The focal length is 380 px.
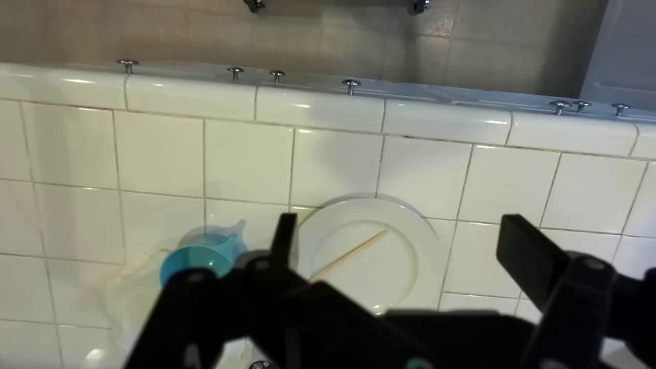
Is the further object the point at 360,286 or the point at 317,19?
the point at 317,19

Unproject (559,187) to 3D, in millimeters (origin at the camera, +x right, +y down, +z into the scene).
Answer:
(296, 3, 483)

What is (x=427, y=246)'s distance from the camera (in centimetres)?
49.3

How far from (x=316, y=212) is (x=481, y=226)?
220mm

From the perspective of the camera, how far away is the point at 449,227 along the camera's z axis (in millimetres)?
503

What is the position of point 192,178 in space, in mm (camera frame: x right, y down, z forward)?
(-177, -8, 489)

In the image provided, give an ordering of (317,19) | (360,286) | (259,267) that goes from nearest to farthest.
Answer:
(259,267)
(360,286)
(317,19)

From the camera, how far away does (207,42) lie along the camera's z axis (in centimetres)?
133.9

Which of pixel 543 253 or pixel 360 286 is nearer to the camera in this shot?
pixel 543 253

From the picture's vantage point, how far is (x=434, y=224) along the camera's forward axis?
502mm

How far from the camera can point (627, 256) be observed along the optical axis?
51.2cm

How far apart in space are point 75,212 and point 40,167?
0.233 ft

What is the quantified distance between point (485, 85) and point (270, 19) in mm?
805

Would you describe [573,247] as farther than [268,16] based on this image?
No

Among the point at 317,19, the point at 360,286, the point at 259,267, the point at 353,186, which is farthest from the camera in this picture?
the point at 317,19

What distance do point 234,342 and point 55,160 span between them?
34.9 centimetres

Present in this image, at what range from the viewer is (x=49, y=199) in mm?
502

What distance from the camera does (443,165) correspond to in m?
0.476

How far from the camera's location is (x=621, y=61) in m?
1.087

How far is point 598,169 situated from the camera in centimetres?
47.4

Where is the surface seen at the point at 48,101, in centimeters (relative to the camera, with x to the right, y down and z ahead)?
(-34.2, -10.2, 46.0)

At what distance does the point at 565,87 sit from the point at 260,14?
3.683 ft

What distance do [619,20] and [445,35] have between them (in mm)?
500
